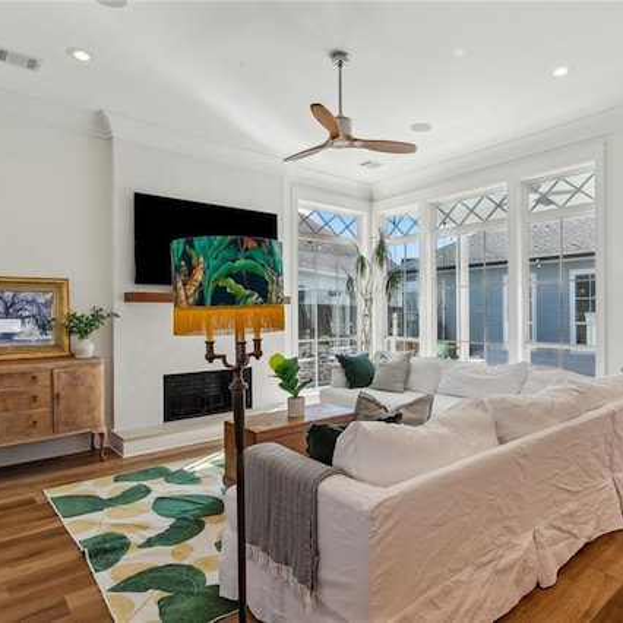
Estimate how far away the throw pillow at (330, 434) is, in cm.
198.5
